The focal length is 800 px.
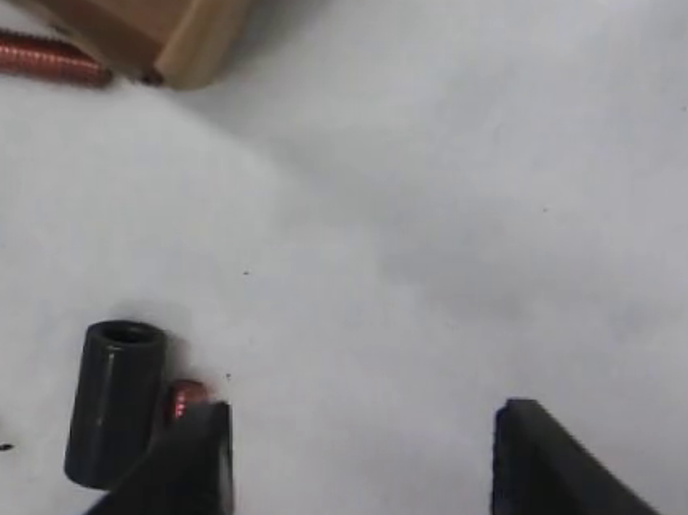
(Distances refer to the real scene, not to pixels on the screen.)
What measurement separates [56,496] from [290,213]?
0.09 meters

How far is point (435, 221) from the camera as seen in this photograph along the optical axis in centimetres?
18.9

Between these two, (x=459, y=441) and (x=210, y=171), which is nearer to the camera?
(x=210, y=171)

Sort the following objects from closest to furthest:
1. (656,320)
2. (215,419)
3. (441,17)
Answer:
(215,419) → (441,17) → (656,320)

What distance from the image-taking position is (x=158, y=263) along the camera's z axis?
0.19 meters

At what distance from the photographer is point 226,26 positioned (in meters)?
0.15

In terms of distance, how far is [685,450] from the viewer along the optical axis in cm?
20.8

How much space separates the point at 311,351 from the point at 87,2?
95mm

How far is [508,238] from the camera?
0.19 meters

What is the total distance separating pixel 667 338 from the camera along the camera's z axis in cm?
20.0

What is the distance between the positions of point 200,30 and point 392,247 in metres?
0.08

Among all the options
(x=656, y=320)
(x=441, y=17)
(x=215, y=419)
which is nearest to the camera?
(x=215, y=419)

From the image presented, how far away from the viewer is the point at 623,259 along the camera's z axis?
194 mm

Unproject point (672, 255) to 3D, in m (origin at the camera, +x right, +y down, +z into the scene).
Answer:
(0.080, 0.000, 0.194)

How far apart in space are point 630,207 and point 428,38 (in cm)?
6.3

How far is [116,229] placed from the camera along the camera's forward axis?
0.613 feet

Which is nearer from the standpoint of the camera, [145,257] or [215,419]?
[215,419]

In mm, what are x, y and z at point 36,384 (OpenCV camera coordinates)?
(-74, 30, 196)

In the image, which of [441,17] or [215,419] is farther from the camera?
[441,17]

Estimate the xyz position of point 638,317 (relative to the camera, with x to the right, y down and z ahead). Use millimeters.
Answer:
(73, 15, 198)

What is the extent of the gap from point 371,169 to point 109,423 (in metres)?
0.08

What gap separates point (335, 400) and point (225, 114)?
0.247ft

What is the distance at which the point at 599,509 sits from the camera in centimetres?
8.7
